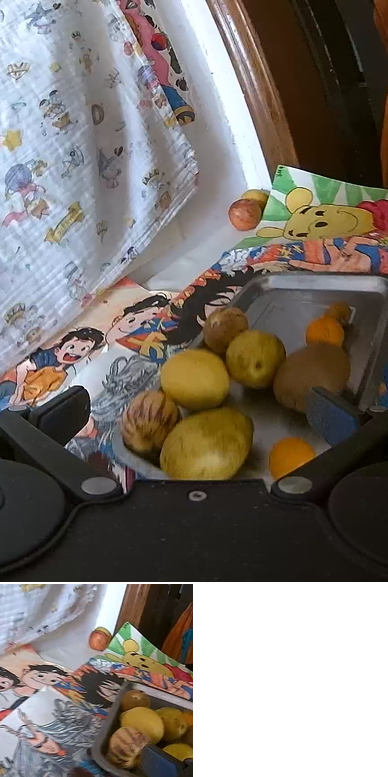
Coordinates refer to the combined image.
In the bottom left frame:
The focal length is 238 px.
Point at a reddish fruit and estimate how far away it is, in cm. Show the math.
Position in the image: (100, 638)
Opposite edges: (90, 634), (108, 644)
Size in the image = √((108 − 90)² + (644 − 634)²) = 21 px
Real size ≈ 6.2 cm
Depth = focal length × real size / size in the image = 238 × 6.2 / 21 = 70.3 cm
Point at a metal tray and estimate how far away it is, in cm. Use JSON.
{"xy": [166, 691], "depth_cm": 49.8}
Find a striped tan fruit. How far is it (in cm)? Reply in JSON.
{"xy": [124, 748], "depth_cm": 25.6}
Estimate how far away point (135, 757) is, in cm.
25.5
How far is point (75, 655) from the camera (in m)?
0.614
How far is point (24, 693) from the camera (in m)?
0.383
